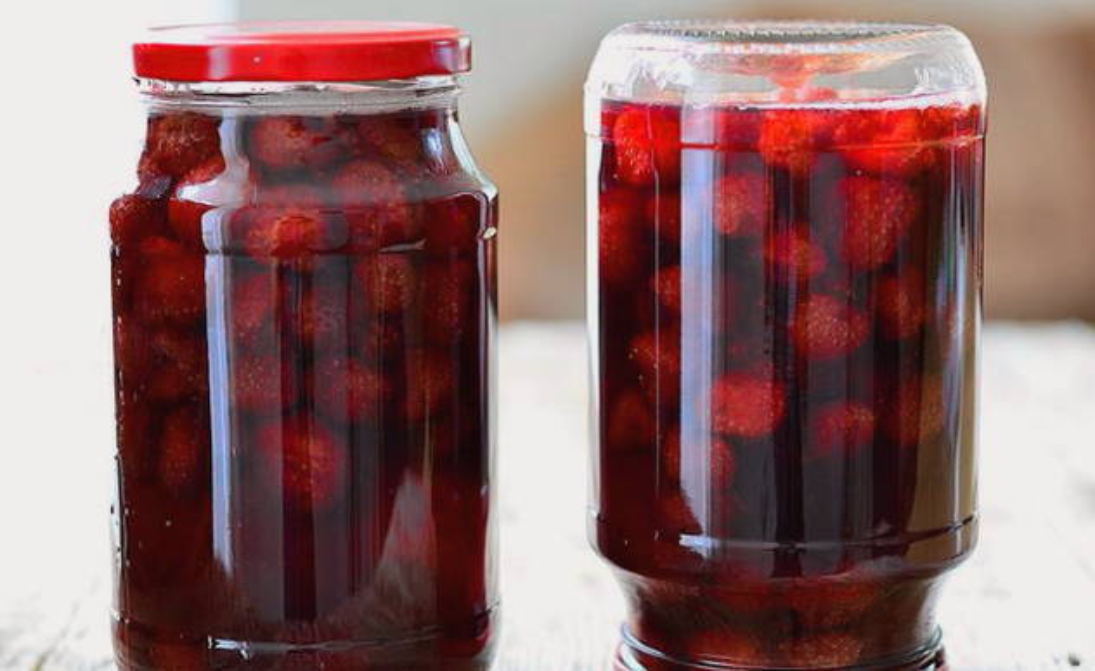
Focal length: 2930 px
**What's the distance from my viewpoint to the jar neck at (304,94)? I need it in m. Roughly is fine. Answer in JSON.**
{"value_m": 0.72}

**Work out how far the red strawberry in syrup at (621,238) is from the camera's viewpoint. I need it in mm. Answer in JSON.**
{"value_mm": 767}

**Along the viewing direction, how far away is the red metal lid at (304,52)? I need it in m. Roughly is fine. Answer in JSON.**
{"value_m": 0.71}

